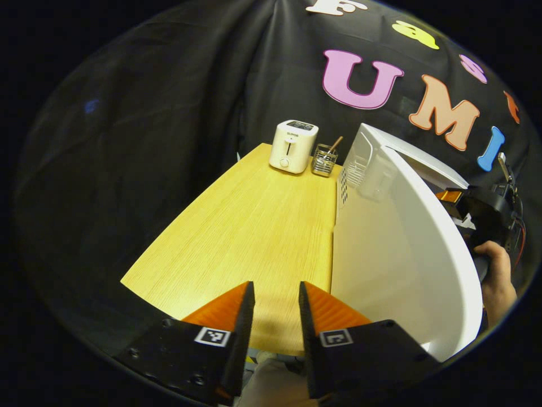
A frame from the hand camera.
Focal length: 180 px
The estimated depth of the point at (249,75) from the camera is 61.0cm.
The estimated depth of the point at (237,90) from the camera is 62.2cm.
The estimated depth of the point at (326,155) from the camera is 62.1cm.
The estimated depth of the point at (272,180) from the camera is 55.4cm.
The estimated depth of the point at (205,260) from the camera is 29.5cm.
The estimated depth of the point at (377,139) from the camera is 29.8cm.
